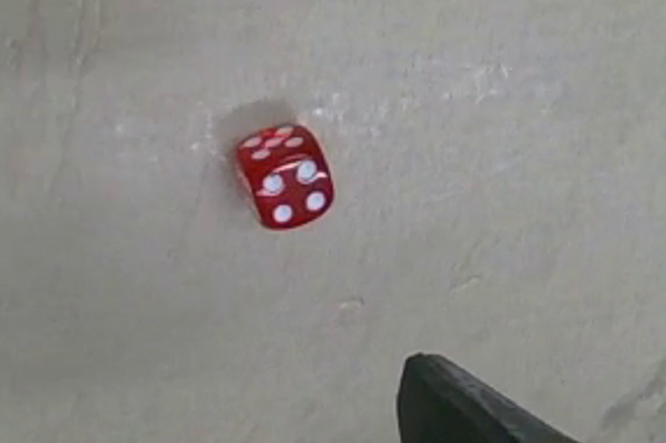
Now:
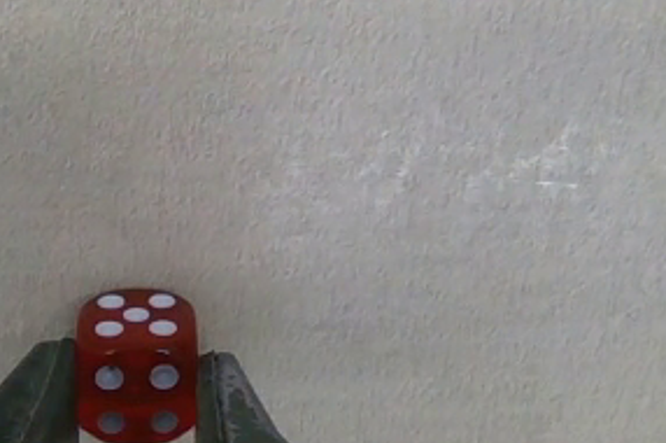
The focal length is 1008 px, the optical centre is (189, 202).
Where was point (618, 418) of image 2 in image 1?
out of view
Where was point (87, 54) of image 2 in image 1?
out of view
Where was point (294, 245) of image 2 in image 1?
[466, 4]
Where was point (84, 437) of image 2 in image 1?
on the gripper
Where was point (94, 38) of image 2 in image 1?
out of view
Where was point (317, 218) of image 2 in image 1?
out of view
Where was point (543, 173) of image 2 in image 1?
out of view
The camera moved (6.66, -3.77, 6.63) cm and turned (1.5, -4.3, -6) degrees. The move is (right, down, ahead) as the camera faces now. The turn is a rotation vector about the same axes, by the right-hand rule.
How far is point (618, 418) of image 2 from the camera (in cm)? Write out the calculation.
Same point in image 1: out of view, so can't triangulate
Depth ≈ 17.1 cm
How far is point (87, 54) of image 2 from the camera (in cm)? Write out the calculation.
Same point in image 1: out of view, so can't triangulate
Depth ≈ 14.1 cm
